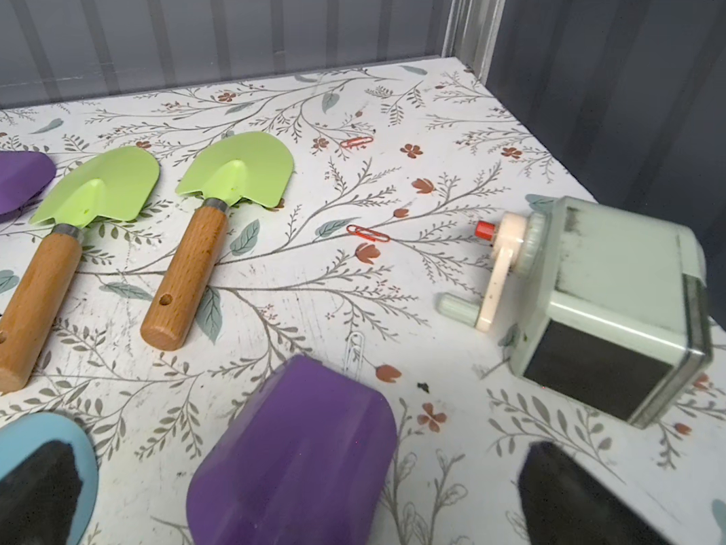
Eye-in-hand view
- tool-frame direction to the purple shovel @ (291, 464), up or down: down
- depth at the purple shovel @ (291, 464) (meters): 0.172
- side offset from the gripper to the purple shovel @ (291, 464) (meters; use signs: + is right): -0.005
